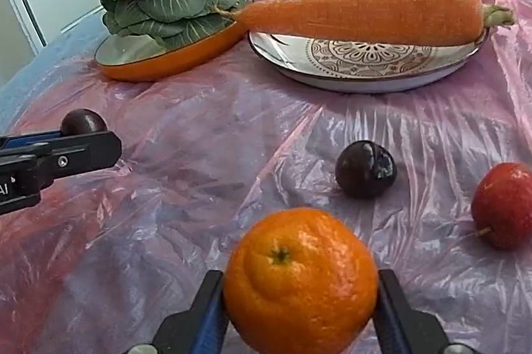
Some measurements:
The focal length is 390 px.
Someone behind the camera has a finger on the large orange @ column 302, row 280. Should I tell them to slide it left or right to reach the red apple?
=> right
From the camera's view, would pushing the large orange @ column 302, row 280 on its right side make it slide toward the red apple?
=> no
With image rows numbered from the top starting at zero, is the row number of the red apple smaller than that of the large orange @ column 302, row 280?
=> yes
